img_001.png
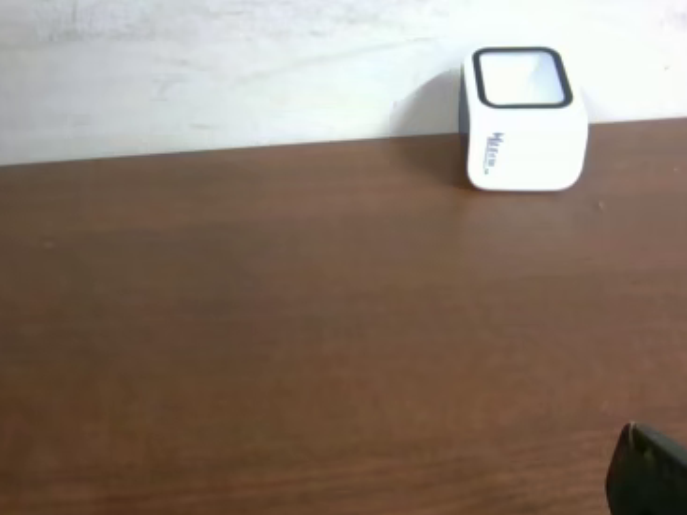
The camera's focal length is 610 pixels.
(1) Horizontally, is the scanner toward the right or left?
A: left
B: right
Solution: B
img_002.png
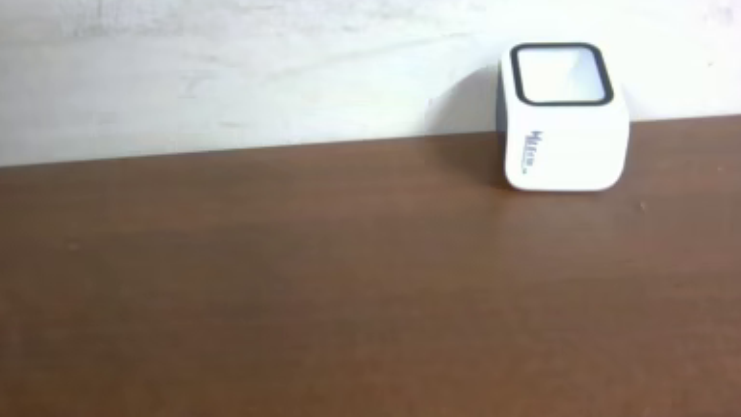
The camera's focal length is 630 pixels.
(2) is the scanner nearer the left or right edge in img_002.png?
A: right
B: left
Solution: A
